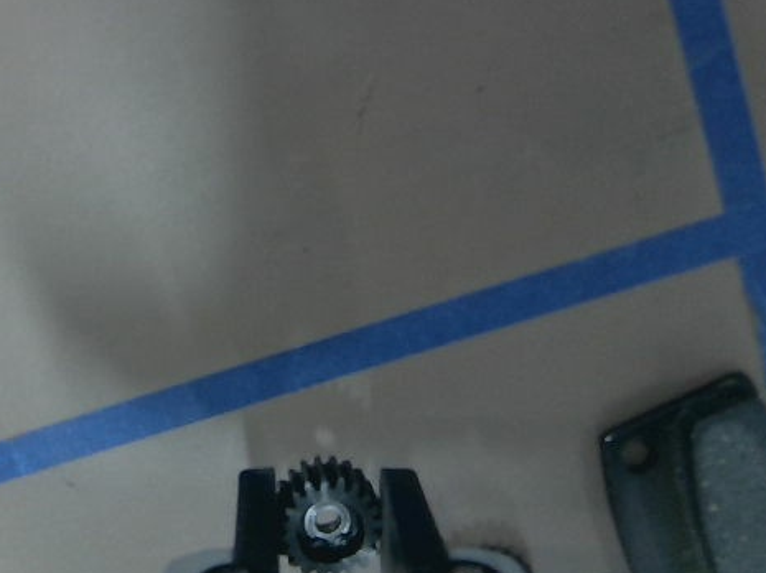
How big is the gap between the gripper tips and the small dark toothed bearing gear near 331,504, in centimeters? Distance is 1.6 cm.
